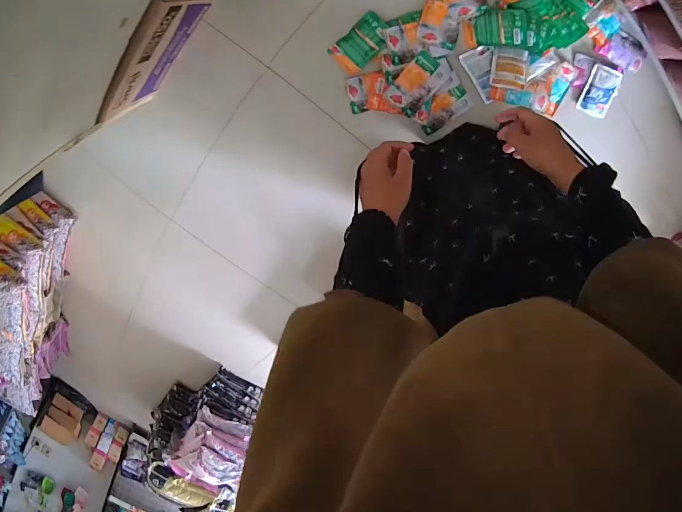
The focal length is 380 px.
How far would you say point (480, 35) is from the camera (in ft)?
2.31

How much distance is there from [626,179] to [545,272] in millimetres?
623

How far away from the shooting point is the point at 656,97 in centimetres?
66.1

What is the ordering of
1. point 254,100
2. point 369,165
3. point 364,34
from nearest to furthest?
point 369,165 → point 364,34 → point 254,100

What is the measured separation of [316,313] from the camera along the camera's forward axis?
381 mm

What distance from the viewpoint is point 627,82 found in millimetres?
676

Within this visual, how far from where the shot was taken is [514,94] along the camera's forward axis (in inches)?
29.98

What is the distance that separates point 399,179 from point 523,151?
15.5 cm

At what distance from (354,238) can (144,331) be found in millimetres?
1462

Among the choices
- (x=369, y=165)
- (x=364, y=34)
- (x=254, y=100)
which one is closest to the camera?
(x=369, y=165)

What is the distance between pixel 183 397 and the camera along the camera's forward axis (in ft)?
5.29

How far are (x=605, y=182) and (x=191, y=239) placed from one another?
1.13m

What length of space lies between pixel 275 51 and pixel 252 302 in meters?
0.77

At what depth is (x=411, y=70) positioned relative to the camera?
0.78 metres

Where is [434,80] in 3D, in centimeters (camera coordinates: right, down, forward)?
(20.1, -40.4, 78.7)

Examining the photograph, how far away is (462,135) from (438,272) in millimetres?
400

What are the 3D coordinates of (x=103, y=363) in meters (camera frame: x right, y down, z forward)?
(-1.419, 0.591, 1.852)

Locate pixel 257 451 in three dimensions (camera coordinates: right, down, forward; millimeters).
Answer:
(-67, 142, 252)

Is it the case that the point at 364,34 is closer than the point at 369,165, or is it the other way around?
the point at 369,165

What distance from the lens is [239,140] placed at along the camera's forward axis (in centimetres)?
93.8

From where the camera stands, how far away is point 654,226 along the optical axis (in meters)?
0.90
